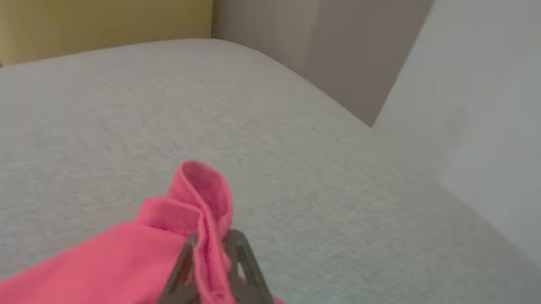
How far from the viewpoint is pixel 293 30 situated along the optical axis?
47.9cm

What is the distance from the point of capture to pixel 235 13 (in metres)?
0.54

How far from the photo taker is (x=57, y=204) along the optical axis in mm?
176

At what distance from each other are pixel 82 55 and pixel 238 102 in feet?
0.53

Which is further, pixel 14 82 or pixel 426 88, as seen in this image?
pixel 426 88

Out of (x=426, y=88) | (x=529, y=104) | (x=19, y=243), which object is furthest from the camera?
(x=426, y=88)

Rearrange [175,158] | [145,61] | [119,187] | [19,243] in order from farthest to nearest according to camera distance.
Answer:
[145,61], [175,158], [119,187], [19,243]

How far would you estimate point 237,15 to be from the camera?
54.3 centimetres

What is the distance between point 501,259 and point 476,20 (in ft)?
1.41

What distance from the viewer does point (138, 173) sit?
20.9cm

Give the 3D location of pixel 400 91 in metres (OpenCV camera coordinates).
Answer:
(0.225, -0.102, 0.676)

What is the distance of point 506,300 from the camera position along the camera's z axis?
20.7 cm

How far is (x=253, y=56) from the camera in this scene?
39.5 cm

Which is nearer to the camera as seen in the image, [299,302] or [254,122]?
[299,302]

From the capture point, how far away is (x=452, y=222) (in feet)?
0.81

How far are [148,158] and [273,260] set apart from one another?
0.349 feet

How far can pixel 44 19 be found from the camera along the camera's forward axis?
0.40 meters

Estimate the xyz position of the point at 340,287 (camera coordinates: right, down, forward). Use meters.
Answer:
(0.038, 0.073, 0.184)

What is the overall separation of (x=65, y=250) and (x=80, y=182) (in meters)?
0.05

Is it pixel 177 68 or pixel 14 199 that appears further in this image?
pixel 177 68

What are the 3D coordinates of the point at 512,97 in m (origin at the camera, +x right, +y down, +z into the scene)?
(0.329, -0.071, 0.541)

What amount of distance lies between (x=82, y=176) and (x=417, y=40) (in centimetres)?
59.2
